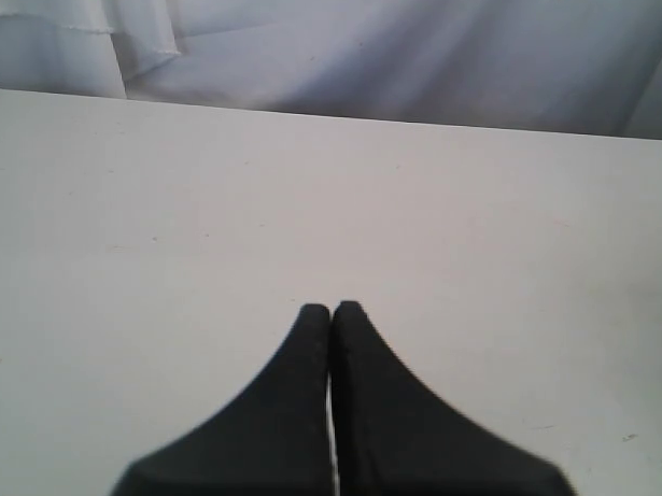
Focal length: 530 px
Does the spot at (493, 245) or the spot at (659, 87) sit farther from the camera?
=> The spot at (659, 87).
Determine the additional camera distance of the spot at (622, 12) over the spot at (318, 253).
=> 32.5 centimetres.
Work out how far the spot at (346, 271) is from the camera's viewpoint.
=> 42.4 centimetres.
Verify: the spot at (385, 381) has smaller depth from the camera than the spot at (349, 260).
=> Yes.
